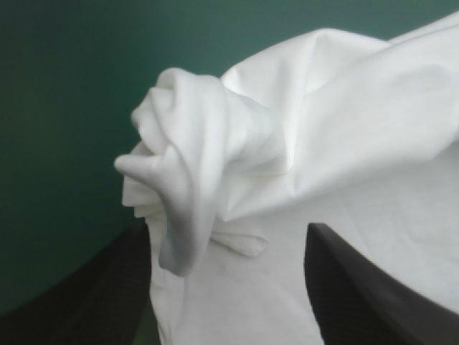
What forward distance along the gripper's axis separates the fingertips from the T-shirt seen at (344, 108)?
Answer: 10 centimetres
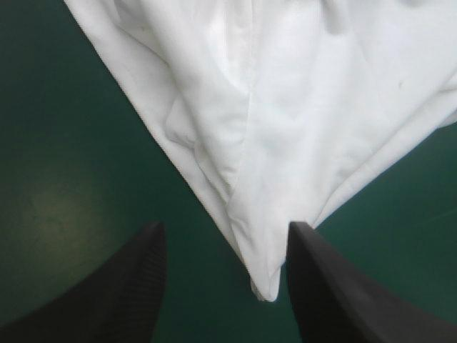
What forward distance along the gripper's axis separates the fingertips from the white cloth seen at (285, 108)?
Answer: 14 centimetres
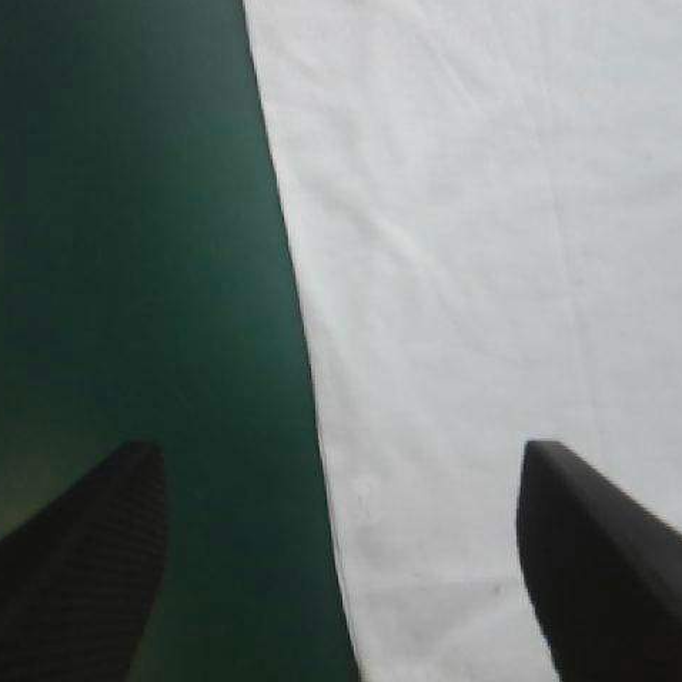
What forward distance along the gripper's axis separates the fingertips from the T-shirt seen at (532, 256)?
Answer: 22 centimetres
